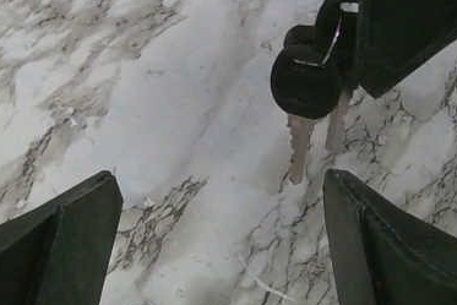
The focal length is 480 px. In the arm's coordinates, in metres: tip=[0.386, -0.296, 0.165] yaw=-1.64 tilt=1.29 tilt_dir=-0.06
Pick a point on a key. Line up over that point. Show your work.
Key: at (305, 79)
Going straight down, the gripper lands at: (235, 254)
Offset right in the picture ≈ 0.029 m
Offset up in the picture ≈ 0.040 m
Picture right, in the arm's axes = (cos(yaw), sin(yaw)) = (cos(-1.64), sin(-1.64)) = (-0.069, -0.998)
Picture up, in the arm's axes = (-sin(yaw), cos(yaw)) = (0.998, -0.069)
Move = offset right × picture right + offset up × picture up = 0.029 × (-0.069, -0.998) + 0.040 × (0.998, -0.069) = (0.038, -0.032) m
Target = tip + move = (0.386, -0.296) + (0.038, -0.032) = (0.424, -0.328) m
Length of the move = √(0.038² + (-0.032)²) = 0.050 m
Lined up before moving (within 0.02 m)? 0.050 ≥ 0.02, so no
